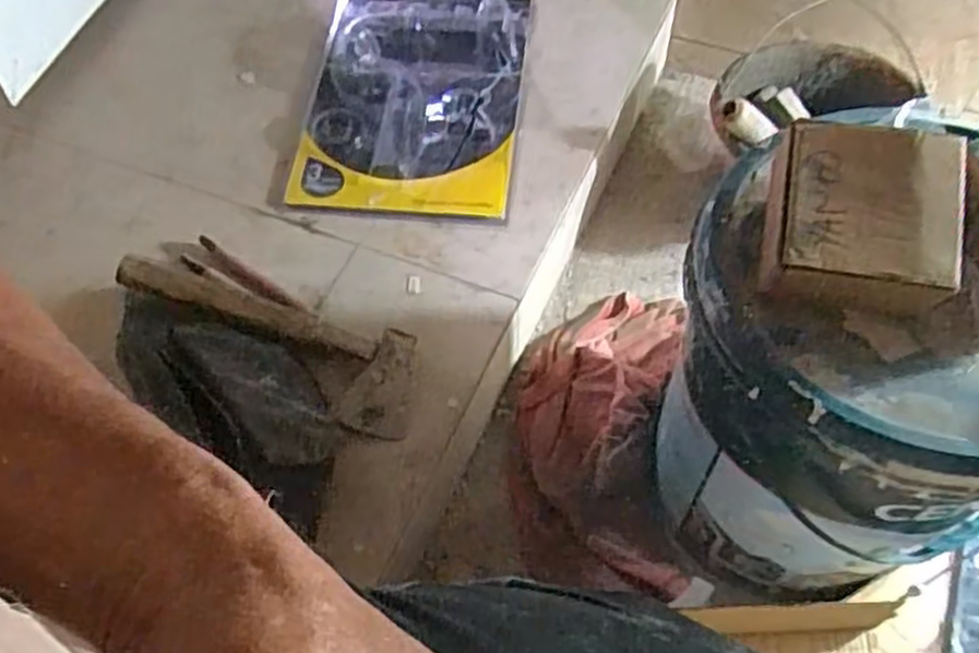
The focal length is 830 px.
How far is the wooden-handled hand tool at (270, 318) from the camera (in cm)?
83.2
